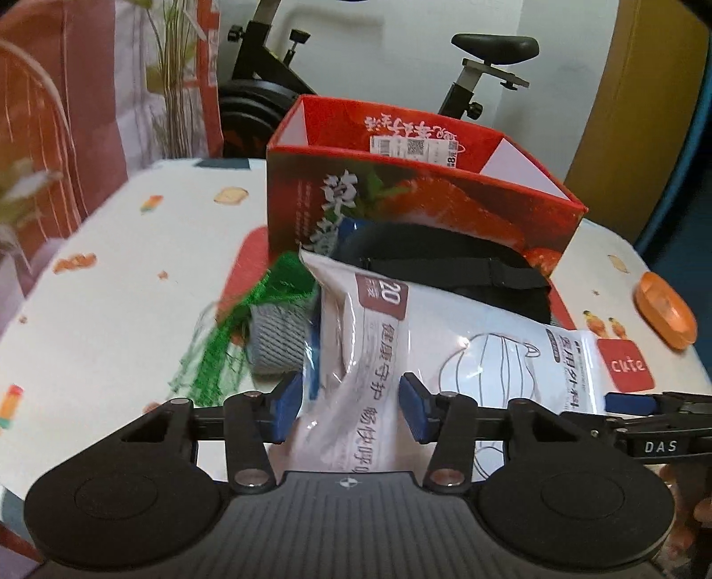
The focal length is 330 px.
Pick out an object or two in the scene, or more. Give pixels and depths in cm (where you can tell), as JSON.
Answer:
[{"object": "open red strawberry box", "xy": [418, 196], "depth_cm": 26.3}, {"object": "exercise bike", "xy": [485, 58], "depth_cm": 66.6}, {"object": "green mesh net", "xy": [232, 339]}]

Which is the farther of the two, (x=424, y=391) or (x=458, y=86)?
(x=458, y=86)

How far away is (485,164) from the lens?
0.46m

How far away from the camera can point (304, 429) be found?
141 millimetres

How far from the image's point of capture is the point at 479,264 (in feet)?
0.79

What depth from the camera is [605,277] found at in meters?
0.42

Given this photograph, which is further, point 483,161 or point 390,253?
point 483,161

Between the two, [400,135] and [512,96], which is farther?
[512,96]

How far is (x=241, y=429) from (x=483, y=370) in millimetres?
146

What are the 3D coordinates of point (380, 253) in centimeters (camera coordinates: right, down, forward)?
(2.1, -3.3, 22.7)

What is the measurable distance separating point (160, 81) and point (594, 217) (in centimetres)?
100.8

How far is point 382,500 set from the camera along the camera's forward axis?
0.177 ft

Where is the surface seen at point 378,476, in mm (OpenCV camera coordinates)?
(6, 36, 61)

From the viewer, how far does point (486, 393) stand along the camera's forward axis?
0.17 m

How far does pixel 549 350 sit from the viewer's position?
0.21 m

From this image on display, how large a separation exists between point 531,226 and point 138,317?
377 millimetres

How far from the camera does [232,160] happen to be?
0.51 m

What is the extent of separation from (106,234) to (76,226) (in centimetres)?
6.5
